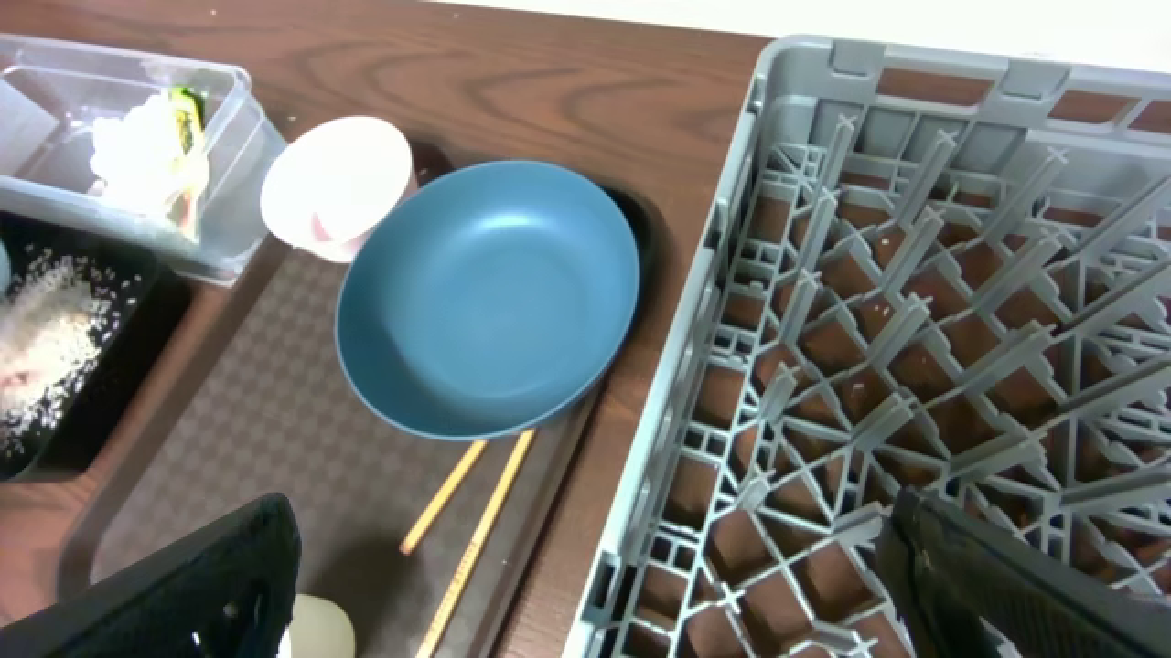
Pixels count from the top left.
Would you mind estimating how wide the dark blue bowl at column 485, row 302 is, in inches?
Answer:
8 inches
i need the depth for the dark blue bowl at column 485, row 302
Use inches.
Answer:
17 inches
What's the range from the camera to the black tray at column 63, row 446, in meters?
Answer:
0.41 meters
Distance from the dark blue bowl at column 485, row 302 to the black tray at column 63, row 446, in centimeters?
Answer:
31 centimeters
